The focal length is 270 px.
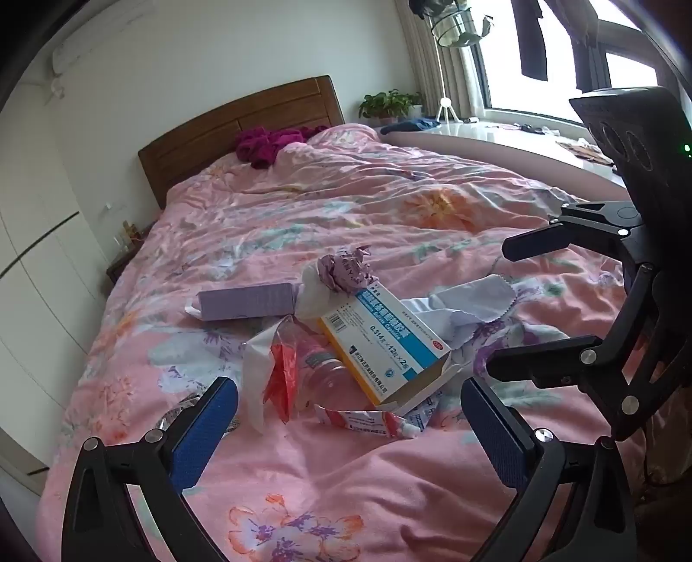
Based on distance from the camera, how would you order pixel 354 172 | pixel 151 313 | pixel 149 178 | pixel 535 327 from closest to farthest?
pixel 535 327, pixel 151 313, pixel 354 172, pixel 149 178

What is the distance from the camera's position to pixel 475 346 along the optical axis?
22.7cm

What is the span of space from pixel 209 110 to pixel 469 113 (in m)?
1.888

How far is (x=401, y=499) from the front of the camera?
11.6 centimetres

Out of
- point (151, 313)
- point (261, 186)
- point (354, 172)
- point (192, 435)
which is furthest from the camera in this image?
point (261, 186)

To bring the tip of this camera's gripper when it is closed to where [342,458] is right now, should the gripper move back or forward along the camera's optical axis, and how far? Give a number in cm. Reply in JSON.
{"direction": "forward", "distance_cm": 5.5}

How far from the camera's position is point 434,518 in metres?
0.105

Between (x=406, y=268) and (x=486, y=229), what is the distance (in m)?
0.165

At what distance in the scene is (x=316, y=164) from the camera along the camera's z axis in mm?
891

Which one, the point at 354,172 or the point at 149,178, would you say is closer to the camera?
the point at 354,172

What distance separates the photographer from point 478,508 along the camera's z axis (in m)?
0.100

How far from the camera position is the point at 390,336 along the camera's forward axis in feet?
0.799

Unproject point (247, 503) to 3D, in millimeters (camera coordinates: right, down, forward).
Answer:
(-68, 137, 131)

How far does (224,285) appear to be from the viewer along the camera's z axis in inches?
16.22

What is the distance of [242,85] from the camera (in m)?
1.304

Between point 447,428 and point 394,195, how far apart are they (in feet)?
1.591

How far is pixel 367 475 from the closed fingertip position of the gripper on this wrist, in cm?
7.3

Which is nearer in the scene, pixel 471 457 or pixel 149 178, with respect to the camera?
pixel 471 457

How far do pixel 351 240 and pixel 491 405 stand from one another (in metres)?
0.387

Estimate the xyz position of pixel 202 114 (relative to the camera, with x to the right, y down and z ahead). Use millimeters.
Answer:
(-978, -1241, 1261)

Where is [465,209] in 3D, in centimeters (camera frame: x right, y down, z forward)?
(20.1, -15.5, 41.0)

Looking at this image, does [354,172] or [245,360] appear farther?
[354,172]

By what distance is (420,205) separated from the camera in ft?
1.505

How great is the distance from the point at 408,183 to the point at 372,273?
0.354 meters

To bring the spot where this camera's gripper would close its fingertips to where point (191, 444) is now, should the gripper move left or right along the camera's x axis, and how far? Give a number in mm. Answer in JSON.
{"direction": "left", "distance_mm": 51}

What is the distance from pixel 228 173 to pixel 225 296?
133.0 centimetres

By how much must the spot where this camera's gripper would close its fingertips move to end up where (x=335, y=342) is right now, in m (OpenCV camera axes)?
(-0.012, 0.007, 0.130)
